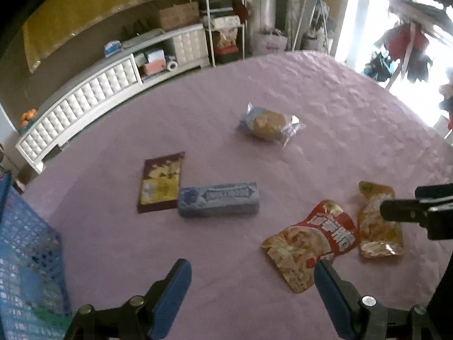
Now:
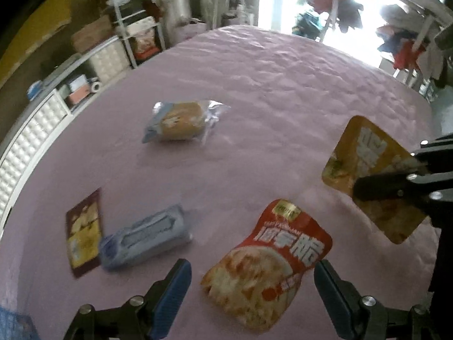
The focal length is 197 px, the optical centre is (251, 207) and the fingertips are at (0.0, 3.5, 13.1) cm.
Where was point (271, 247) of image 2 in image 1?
[319, 229]
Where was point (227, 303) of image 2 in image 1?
[280, 261]
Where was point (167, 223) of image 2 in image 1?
[246, 192]
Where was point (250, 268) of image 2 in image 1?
[302, 240]
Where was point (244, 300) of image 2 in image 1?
[292, 262]
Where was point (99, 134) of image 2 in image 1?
[188, 110]
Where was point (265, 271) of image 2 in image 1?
[312, 245]
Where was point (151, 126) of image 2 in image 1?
[245, 120]
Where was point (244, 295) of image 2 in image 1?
[293, 258]
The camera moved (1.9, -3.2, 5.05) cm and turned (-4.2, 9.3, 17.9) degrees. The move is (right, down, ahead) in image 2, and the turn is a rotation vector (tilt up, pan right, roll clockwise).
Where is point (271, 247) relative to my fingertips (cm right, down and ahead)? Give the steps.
Same point in image 1: (319, 229)
Lens distortion: small
Corrected for the turn = (319, 229) rotated by (4.2, -9.3, -17.9) degrees = (286, 198)
Parallax in y = 198 − 247 = -49 px
Pixels from centre = 198 − 207 = -9 px
Depth = (focal length × move down − pixels from centre × move ahead) / parallax = (197 × (-3.2) − (-9) × 5.05) / (-49) = (-630.4 − (-45.45)) / (-49) = -584.95 / (-49) = 11.9 cm
Right of the camera = (x − centre x) × depth / focal length = (271 − 251) × 11.9 / 197 = 1.2 cm
Down from the camera = (y − centre y) × depth / focal length = (247 − 207) × 11.9 / 197 = 2.4 cm
Offset = (right, down, depth) − fingertips = (1.2, 2.4, 11.9) − (0.0, 3.5, 13.1) = (1.2, -1.1, -1.2) cm
Would the fingertips close on that exact spot? maybe
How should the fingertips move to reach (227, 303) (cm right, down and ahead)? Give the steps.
Same point in image 1: (280, 261)
Lens distortion: too large to triangulate
Depth ≈ 11.4 cm
Right of the camera ≈ -1.5 cm
Down from the camera ≈ 6.0 cm
Offset = (right, down, depth) − fingertips = (-1.5, 6.0, 11.4) − (0.0, 3.5, 13.1) = (-1.5, 2.5, -1.7) cm
Would the fingertips close on that exact spot? no
